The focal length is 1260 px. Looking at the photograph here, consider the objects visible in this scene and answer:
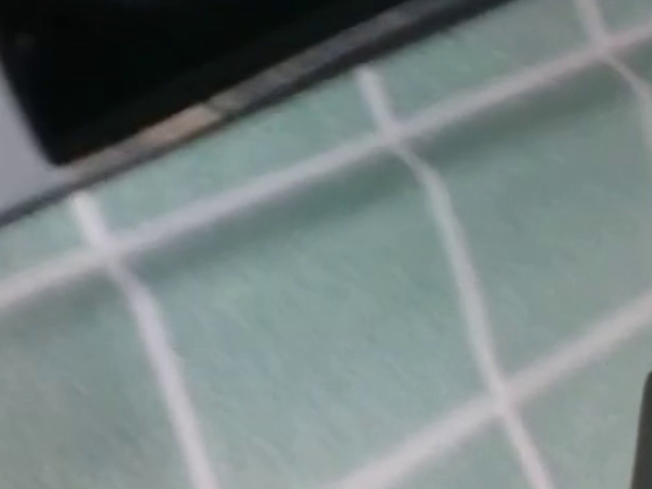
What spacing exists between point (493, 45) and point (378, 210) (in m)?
0.033

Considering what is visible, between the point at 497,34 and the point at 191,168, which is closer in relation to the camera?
the point at 191,168

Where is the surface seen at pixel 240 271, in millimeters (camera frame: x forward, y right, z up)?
(147, -10, -3)

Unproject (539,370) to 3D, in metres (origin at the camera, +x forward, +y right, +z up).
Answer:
(0.170, 0.028, -0.017)

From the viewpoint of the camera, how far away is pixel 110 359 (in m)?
0.136

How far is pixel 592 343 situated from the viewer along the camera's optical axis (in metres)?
0.176

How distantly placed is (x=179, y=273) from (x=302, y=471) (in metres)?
0.027

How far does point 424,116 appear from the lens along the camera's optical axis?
0.549 feet

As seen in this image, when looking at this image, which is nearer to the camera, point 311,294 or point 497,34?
point 311,294

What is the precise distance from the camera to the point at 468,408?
16.2 cm

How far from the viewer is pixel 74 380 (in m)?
0.133

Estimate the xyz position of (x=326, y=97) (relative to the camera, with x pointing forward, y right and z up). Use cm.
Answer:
(15.9, 0.0, 1.9)

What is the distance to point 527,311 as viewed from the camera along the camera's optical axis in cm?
17.1

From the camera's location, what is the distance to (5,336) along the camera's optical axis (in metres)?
0.130

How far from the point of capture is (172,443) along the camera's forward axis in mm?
138

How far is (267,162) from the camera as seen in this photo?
152mm

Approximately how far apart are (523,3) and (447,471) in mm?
68

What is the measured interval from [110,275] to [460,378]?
0.049 meters

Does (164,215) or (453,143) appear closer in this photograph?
(164,215)

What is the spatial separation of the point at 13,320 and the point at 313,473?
4.0cm
